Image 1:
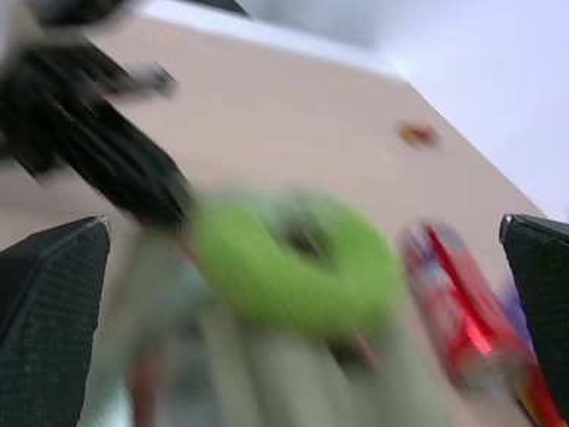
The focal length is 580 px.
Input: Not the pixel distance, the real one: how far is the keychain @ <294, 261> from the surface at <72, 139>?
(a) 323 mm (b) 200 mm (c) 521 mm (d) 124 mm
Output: d
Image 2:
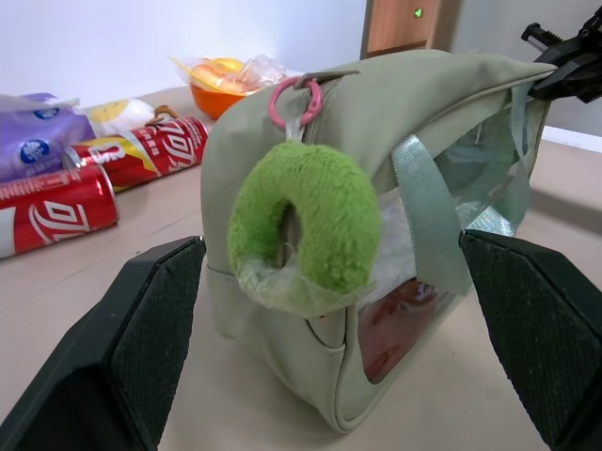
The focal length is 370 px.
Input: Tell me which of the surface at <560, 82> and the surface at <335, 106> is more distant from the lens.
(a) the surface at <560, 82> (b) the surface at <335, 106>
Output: a
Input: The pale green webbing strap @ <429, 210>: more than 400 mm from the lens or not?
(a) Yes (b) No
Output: b
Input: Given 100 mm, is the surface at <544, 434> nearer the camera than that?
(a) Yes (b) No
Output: a
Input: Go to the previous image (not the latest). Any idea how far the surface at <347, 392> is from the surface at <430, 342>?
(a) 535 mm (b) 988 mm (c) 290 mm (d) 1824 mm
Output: c
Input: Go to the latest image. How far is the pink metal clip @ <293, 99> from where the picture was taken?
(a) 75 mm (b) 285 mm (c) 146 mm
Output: c
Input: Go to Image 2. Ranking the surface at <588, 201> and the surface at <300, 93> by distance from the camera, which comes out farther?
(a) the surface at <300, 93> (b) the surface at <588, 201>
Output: b
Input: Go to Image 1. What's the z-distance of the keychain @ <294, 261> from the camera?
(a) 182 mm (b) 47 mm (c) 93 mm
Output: a
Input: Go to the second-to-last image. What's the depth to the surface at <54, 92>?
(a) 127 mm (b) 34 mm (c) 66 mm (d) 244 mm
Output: d
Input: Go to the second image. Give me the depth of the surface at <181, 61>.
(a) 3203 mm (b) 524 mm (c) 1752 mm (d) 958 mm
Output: b
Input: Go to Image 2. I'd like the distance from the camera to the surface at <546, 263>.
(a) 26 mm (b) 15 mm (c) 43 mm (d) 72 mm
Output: d
